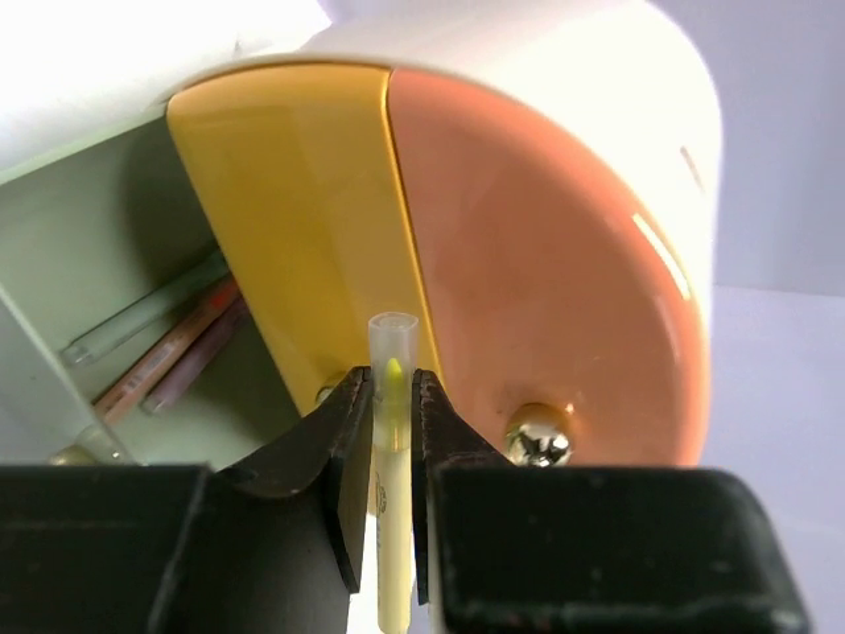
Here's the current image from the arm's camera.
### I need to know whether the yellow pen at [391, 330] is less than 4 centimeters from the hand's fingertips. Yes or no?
Yes.

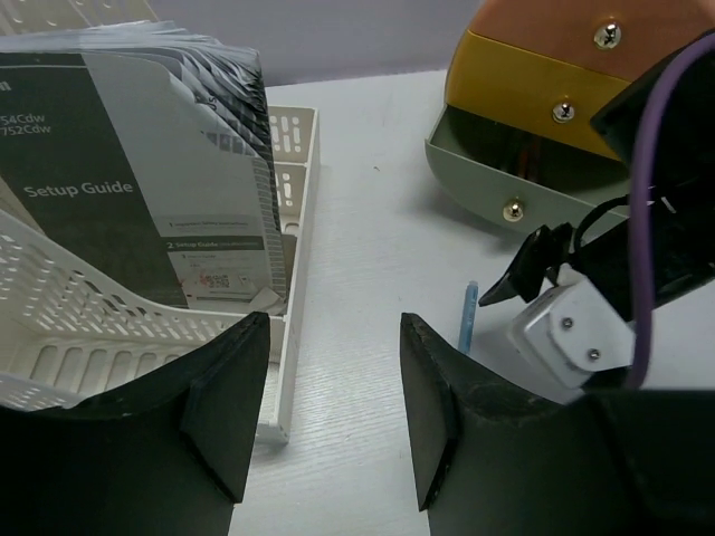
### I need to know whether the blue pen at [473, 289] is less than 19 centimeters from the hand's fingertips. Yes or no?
No.

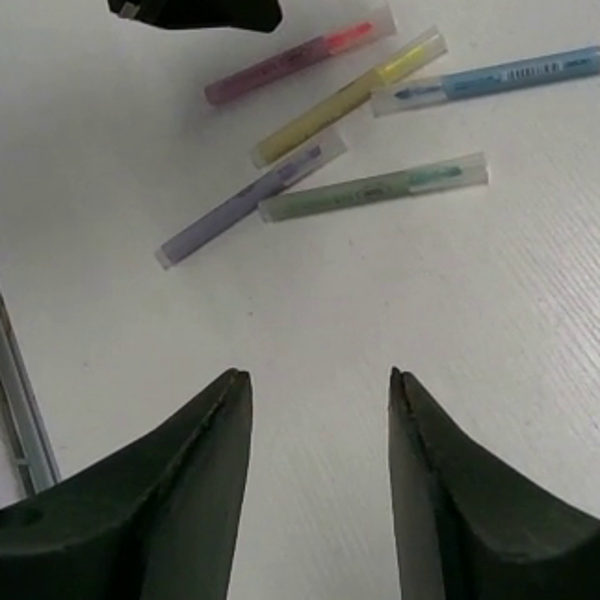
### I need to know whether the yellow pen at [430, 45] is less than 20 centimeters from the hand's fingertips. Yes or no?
No.

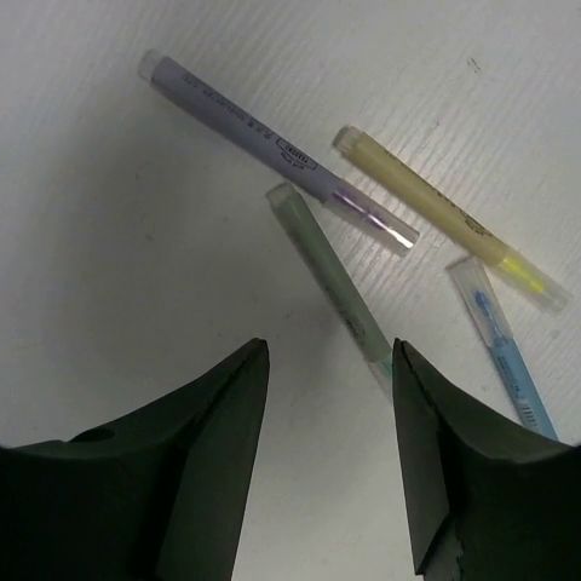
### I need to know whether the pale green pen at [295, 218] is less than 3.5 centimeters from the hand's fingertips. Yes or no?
No.

